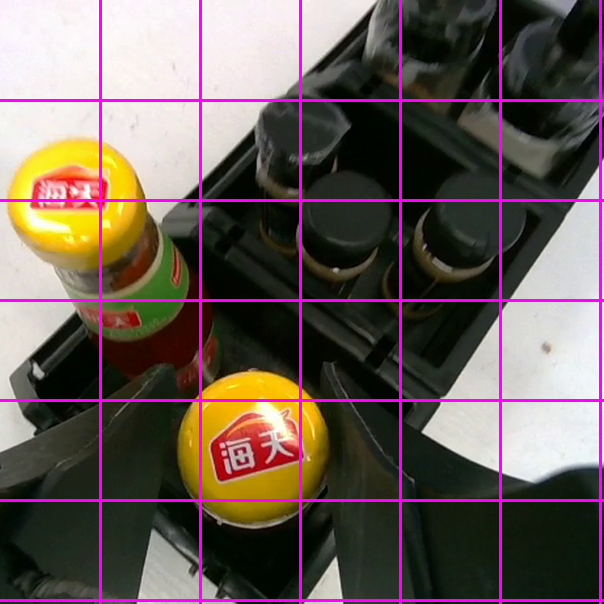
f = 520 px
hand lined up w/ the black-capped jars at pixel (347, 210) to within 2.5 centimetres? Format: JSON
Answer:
{"value": false}
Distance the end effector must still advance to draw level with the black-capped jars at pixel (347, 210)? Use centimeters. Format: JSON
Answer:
{"value_cm": 9.7}
